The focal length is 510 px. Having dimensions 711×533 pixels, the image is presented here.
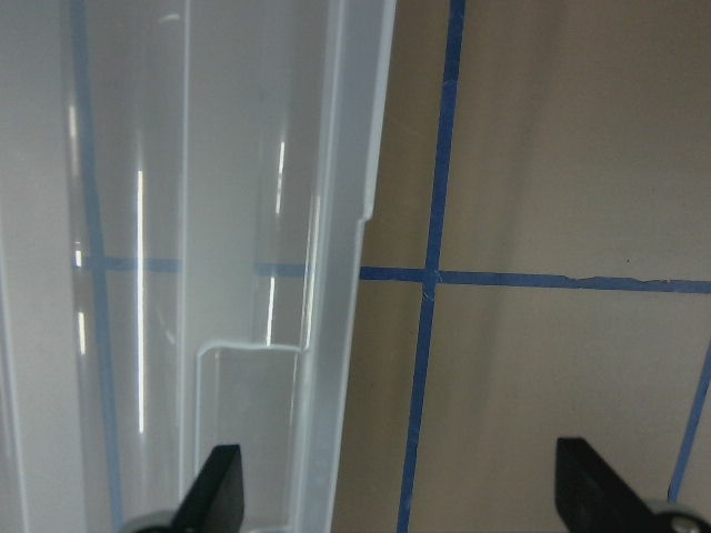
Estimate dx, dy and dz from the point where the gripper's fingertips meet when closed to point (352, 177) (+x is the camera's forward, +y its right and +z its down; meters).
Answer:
(0.002, -0.014, -0.087)

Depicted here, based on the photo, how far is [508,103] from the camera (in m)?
0.35

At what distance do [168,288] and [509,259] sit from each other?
0.25 metres

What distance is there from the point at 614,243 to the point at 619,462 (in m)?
0.20

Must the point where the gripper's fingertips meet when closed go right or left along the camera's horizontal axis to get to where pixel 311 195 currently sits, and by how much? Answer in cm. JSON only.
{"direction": "left", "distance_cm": 4.6}

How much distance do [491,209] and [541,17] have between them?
13.0cm

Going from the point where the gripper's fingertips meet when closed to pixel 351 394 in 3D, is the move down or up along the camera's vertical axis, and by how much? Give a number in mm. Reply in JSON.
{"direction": "down", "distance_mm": 44}

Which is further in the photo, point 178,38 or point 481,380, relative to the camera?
point 481,380

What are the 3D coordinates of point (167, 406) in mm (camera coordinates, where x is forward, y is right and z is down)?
(397, -151, 111)

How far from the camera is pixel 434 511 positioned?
44.3 cm

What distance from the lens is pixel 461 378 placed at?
16.07 inches

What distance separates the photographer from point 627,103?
35.8 cm

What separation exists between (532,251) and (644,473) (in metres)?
0.24

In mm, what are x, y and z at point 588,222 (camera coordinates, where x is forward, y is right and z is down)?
(380, 167, -30)

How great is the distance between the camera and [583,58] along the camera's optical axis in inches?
13.67

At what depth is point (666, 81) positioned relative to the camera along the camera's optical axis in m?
0.35

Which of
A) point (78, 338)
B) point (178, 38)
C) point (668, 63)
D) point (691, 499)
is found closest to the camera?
point (178, 38)

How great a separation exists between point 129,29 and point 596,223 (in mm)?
346

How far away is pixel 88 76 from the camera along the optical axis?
12.91 inches

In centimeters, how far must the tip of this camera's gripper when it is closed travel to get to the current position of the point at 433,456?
29.0

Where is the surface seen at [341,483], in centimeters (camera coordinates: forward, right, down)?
(42.9, -1.7, 18.4)

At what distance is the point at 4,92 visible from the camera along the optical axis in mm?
326

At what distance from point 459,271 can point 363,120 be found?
9.49 inches

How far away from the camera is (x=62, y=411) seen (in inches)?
15.37

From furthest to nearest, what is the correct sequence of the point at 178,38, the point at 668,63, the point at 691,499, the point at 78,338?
1. the point at 691,499
2. the point at 78,338
3. the point at 668,63
4. the point at 178,38

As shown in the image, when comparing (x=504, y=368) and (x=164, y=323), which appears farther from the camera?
(x=504, y=368)
